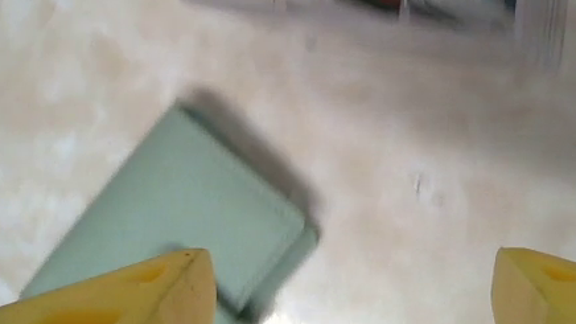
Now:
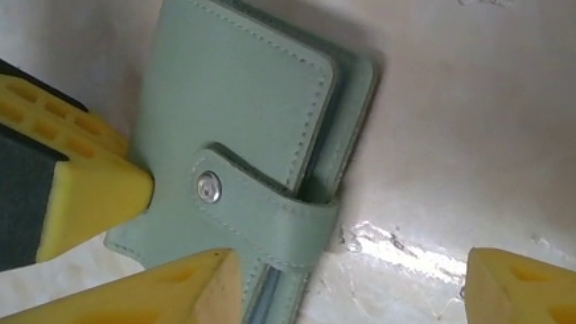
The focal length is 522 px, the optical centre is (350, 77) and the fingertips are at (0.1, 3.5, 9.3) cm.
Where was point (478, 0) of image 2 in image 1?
[430, 200]
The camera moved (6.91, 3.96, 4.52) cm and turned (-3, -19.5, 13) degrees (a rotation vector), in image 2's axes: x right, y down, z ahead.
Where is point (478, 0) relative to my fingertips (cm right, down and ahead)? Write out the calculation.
Match in image 1: (430, 200)
Lens distortion: small
With the camera's turn undone = (430, 200) rotated by (3, 19.5, -13) degrees = (654, 140)
Shift in x = 654 - 478 = 176 px
Pixels from centre = 654 - 350 = 304 px
Depth = (focal length * move right - pixels from centre * move ahead) / shift = (522 * 6.91 - 304 * 4.52) / 176 = (3607.02 - 1374.08) / 176 = 2232.94 / 176 = 12.7 cm
Right of the camera = (x - centre x) * depth / focal length = (478 - 350) * 12.7 / 522 = 3.1 cm
Down from the camera = (y - centre y) * depth / focal length = (0 - 77) * 12.7 / 522 = -1.9 cm
Offset = (right, down, depth) - fingertips = (3.1, -1.9, 12.7) - (0.1, 3.5, 9.3) = (3.0, -5.4, 3.4) cm
Between the fingers? no
